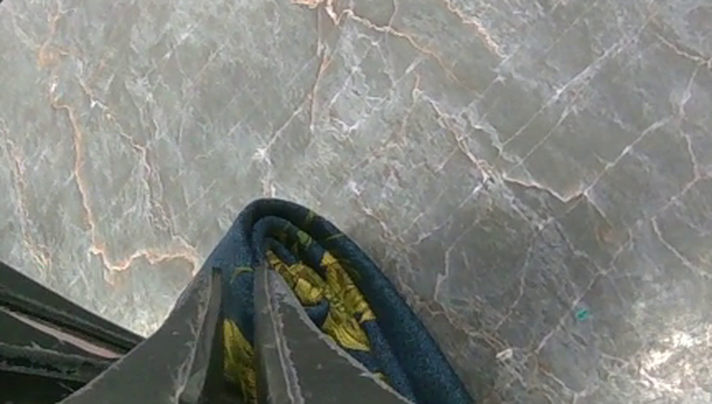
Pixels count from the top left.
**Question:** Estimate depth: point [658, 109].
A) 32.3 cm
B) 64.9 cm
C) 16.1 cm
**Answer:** C) 16.1 cm

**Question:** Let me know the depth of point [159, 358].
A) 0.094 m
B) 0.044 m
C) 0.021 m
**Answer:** A) 0.094 m

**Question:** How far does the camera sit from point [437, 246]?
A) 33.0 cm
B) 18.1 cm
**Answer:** B) 18.1 cm

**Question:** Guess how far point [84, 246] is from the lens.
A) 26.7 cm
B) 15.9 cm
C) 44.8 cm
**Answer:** A) 26.7 cm

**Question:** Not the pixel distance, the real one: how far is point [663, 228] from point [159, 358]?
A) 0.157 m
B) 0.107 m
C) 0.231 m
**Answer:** B) 0.107 m

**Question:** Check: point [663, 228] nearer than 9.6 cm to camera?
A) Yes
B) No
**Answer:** B) No

